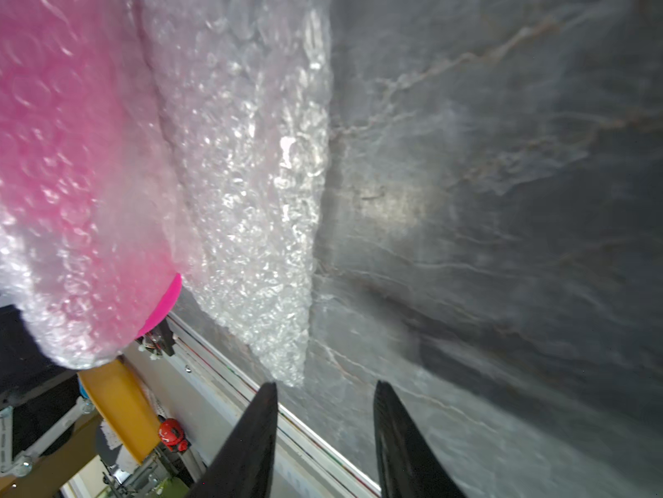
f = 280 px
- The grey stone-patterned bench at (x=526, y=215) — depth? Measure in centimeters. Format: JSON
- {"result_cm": 6.3}
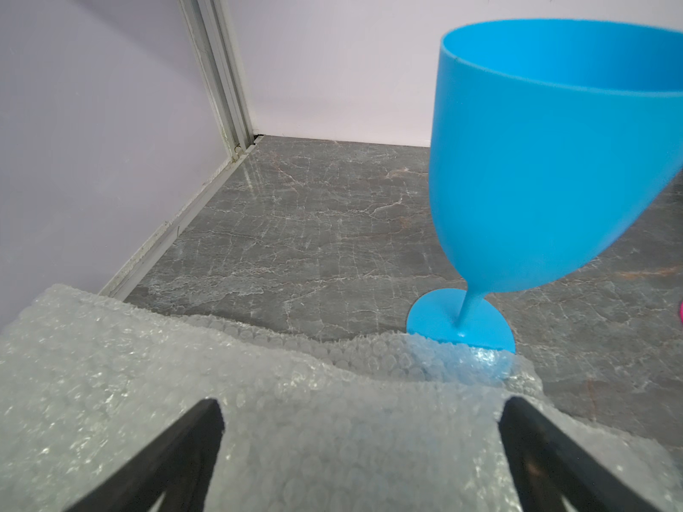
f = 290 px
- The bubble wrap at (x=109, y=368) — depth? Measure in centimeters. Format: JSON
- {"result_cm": 18.7}
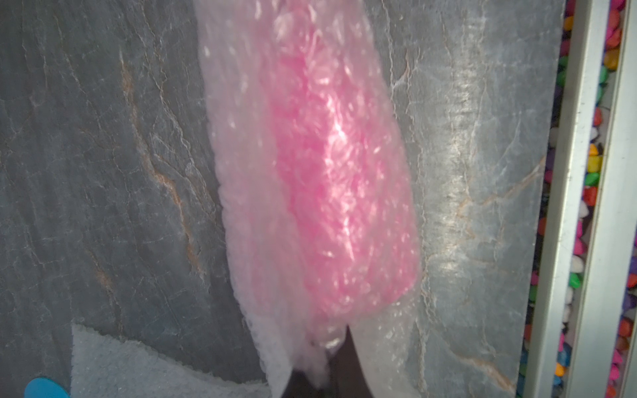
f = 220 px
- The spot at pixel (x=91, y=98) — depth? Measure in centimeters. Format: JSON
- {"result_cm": 18.5}
